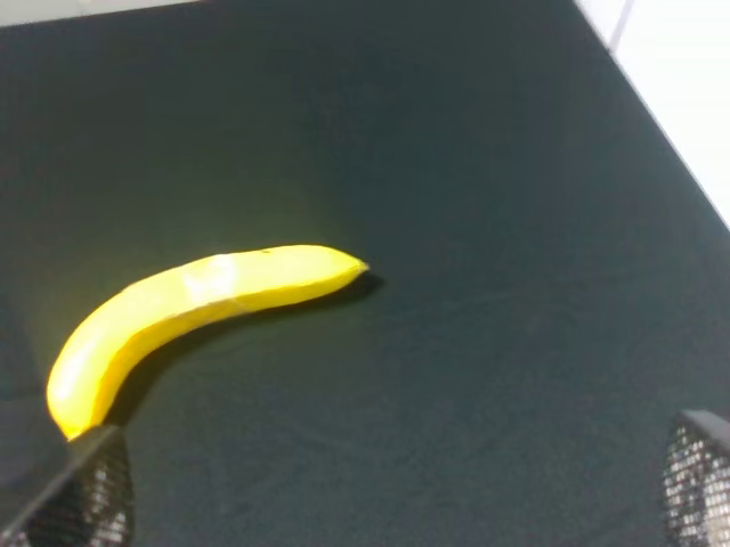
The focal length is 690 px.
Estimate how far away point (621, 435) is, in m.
0.385
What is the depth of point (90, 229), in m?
0.467
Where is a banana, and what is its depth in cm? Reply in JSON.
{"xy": [199, 293], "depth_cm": 39.3}
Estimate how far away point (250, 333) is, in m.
0.420
